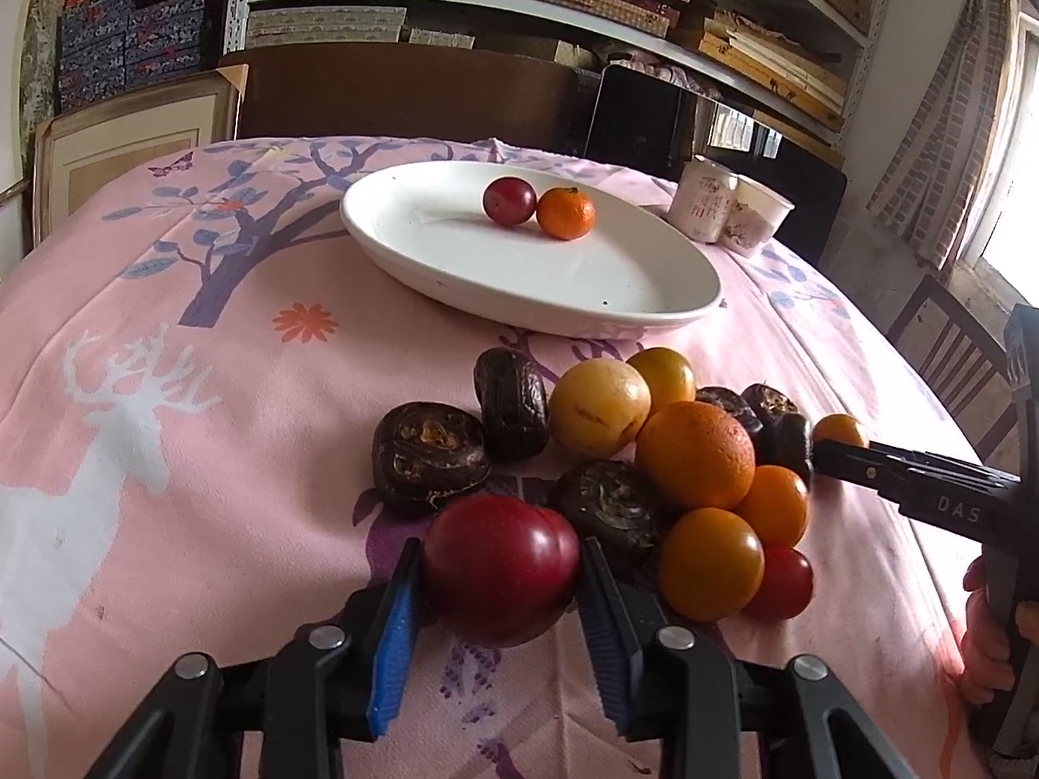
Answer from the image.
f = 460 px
Planning a pinch grasp on the dark red plum: how wide is it? In millimetres, please. Number only.
Answer:
36
For this photo, is the dark red plum or the pink tablecloth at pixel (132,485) closer to the camera?
Answer:
dark red plum
